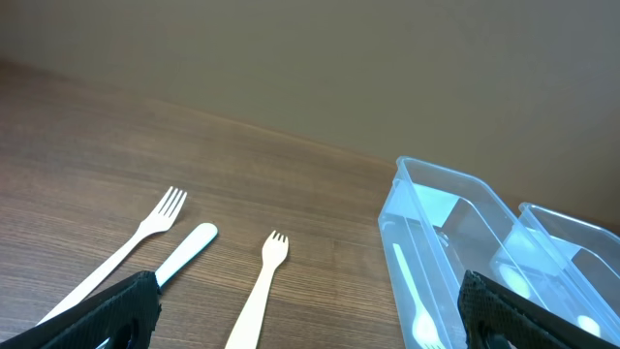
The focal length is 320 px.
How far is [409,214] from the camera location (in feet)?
1.186

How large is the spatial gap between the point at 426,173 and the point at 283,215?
19.8 cm

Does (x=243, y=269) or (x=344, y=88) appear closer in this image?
(x=243, y=269)

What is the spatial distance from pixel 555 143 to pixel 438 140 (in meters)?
0.237

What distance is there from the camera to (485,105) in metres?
0.588

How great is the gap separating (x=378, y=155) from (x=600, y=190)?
501 mm

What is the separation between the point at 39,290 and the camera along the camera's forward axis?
0.783 feet

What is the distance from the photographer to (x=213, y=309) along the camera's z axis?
0.266m

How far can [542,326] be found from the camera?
6.3cm

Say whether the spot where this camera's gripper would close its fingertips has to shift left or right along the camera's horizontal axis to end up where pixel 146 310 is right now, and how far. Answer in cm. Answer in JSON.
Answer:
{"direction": "left", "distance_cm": 4.6}

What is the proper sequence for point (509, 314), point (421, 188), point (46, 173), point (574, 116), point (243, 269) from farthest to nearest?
point (574, 116)
point (421, 188)
point (46, 173)
point (243, 269)
point (509, 314)

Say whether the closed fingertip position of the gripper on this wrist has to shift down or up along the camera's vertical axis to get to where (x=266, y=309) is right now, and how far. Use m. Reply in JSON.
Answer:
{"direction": "down", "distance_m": 0.087}

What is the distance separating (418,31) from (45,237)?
0.572 metres

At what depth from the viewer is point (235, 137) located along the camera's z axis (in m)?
0.549

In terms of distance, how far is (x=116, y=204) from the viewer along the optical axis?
0.337m

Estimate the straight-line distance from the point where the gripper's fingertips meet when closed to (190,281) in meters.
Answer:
0.225

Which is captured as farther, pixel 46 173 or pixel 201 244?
pixel 46 173

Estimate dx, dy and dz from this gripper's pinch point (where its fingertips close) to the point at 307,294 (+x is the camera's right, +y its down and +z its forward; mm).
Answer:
(-2, 83, 214)

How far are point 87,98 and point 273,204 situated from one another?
37.2 centimetres

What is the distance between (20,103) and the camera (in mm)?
448

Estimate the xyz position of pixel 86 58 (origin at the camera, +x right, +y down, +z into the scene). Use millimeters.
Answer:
(-400, -209, 557)

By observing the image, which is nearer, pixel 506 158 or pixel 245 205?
pixel 245 205

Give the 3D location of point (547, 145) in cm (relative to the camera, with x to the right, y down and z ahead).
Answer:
(48.0, -6.0, 62.8)

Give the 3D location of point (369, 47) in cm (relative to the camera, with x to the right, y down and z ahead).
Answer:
(10.3, -22.1, 54.3)

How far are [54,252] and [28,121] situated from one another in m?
0.255

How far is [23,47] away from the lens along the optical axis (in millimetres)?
548

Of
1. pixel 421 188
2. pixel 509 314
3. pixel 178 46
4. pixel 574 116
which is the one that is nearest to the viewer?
pixel 509 314
